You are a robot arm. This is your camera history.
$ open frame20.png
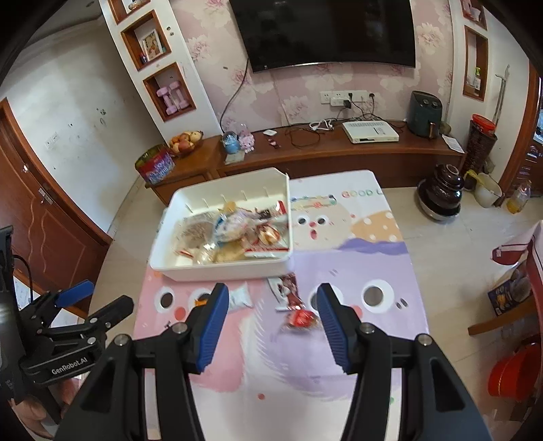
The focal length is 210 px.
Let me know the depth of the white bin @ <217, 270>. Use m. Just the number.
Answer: 0.373
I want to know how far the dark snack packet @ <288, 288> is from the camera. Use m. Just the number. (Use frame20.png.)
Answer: 0.369
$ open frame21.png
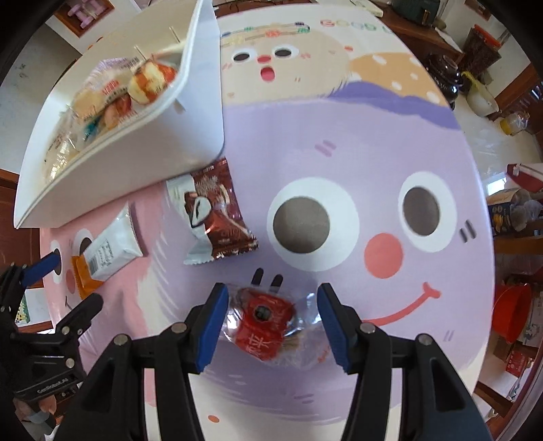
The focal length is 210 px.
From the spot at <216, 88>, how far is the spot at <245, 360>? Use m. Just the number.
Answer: 0.228
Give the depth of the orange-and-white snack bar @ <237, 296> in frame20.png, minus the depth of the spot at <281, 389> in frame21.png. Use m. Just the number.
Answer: 0.248
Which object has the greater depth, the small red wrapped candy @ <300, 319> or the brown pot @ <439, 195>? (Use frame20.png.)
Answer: brown pot
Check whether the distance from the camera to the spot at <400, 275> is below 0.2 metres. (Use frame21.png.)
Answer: Yep
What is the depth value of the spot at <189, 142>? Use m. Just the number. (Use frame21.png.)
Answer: 0.108
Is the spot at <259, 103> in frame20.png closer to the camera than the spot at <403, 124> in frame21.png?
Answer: Nope
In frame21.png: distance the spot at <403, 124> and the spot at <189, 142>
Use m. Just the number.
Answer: 0.173
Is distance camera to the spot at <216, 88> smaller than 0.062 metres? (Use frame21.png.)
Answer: Nope
